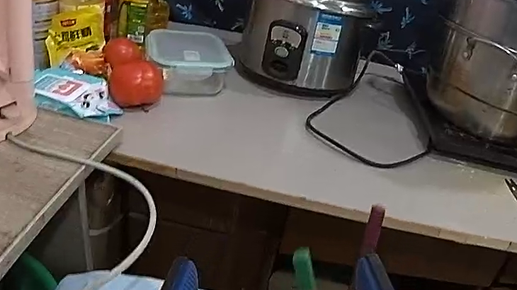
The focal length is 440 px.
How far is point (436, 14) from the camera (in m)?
1.01
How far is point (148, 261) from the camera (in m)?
0.81
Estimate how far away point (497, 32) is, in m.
0.64
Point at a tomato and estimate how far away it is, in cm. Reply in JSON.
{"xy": [134, 83], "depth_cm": 65.0}
